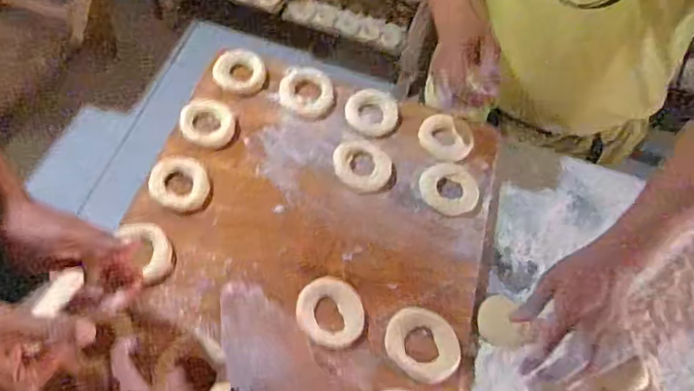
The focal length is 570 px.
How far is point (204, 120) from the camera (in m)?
0.75
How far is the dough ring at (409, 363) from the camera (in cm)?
63.9
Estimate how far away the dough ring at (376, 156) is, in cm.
75.1
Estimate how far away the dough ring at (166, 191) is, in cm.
70.7
